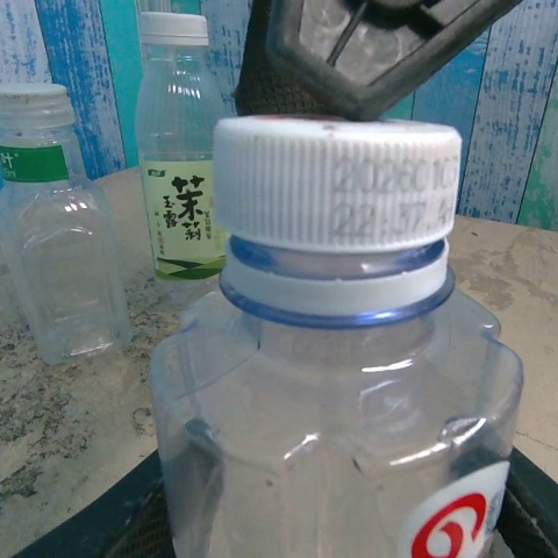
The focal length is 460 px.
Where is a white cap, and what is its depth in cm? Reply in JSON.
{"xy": [336, 186], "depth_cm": 5.5}
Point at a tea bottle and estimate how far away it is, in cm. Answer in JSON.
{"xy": [183, 174], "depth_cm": 29.6}
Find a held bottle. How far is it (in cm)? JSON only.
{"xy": [330, 430], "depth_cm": 5.4}
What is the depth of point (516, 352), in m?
0.328
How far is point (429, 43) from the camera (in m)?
0.058
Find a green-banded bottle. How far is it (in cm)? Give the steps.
Position in the image: (51, 244)
Edge pixels: (21, 84), (86, 355)
Span in the image = sqrt((86 - 21)**2 + (355 - 84)**2) = 279 px
True span ~ 16.2 cm
Distance from the camera = focal length * true span / span in the image = 460 * 16.2 / 279 = 26.7 cm
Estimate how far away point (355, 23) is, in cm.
5.5
